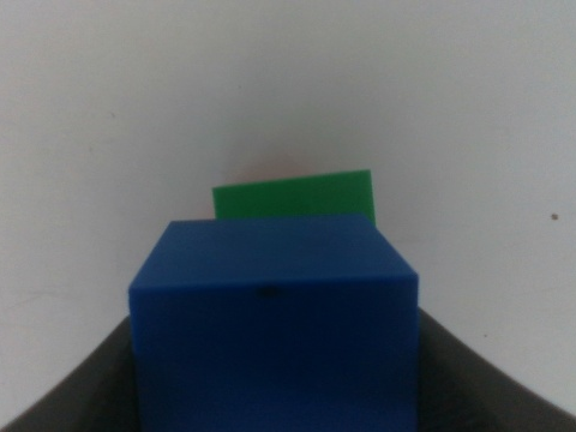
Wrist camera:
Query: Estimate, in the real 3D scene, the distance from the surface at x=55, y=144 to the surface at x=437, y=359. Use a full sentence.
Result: The straight-line distance between the surface at x=55, y=144 and the surface at x=437, y=359 is 22.2 cm.
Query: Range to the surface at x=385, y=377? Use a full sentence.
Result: The range from the camera to the surface at x=385, y=377 is 10.4 cm.
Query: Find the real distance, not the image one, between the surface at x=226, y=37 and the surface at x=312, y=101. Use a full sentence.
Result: A string stretched from the surface at x=226, y=37 to the surface at x=312, y=101 would measure 5.3 cm.
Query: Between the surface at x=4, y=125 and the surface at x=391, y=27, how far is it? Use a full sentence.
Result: A string stretched from the surface at x=391, y=27 to the surface at x=4, y=125 would measure 19.6 cm.
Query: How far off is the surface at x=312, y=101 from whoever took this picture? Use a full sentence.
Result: The surface at x=312, y=101 has a depth from the camera of 27.5 cm.
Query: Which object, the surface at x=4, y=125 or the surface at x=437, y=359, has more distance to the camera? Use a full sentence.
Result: Of the surface at x=4, y=125 and the surface at x=437, y=359, the camera is farther from the surface at x=4, y=125.
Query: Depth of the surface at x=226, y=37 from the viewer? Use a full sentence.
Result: The surface at x=226, y=37 is at a depth of 26.5 cm.
